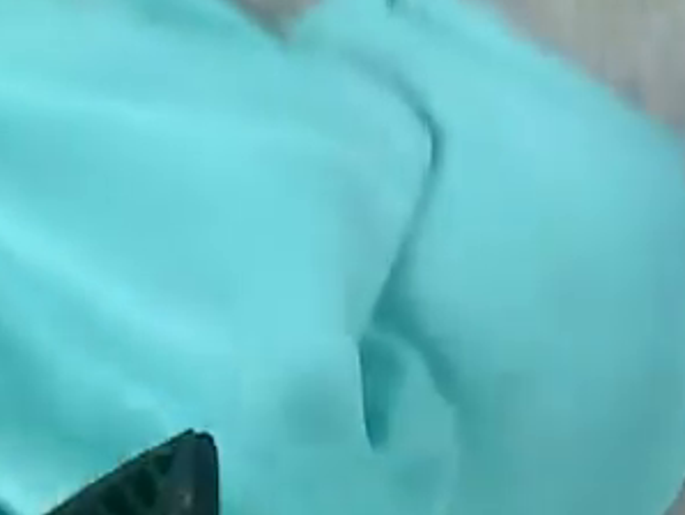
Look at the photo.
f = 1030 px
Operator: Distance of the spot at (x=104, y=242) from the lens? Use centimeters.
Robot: Looks like 18.0 cm.
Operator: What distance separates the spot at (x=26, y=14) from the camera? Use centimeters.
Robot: 17.2 cm from the camera.
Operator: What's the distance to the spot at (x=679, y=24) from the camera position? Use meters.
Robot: Around 0.204 m.
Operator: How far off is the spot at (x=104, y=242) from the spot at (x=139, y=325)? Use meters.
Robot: Just about 0.016 m.
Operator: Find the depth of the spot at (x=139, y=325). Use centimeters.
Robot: It's about 18.3 cm away.
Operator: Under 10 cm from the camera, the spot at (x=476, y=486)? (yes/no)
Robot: No.
